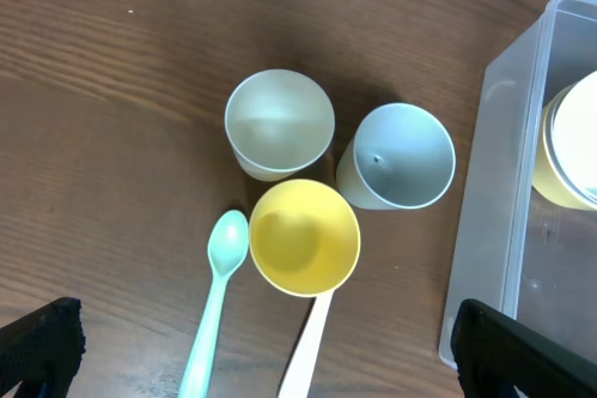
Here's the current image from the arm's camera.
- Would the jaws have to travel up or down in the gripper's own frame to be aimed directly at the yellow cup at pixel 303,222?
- Down
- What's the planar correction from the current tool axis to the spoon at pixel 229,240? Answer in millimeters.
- Left 27 mm; down 115 mm
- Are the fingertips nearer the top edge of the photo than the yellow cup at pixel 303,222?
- No
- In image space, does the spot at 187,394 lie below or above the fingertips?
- Below
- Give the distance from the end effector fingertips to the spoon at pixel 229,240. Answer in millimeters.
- 234 mm
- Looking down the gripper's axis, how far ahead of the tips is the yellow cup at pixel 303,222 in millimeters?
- 215 mm
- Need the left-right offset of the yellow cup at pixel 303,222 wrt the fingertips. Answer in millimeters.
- Right 36 mm
